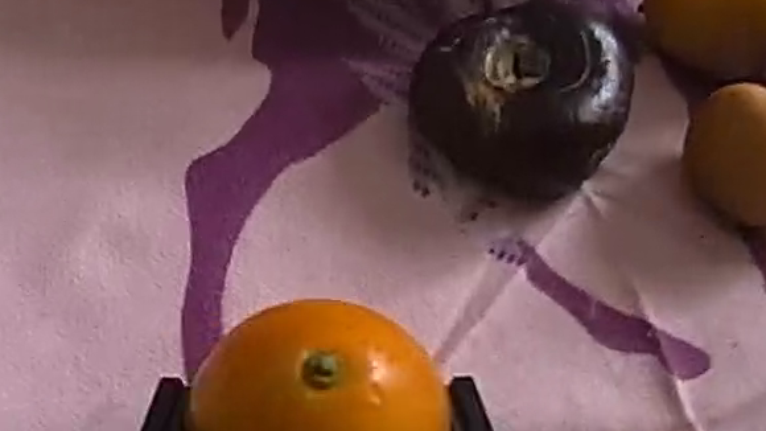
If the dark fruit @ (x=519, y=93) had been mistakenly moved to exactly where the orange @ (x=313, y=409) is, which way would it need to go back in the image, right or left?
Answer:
right
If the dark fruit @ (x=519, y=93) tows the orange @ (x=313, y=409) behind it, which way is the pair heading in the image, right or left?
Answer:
right
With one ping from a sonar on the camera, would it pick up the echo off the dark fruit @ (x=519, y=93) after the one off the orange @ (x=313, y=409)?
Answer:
yes
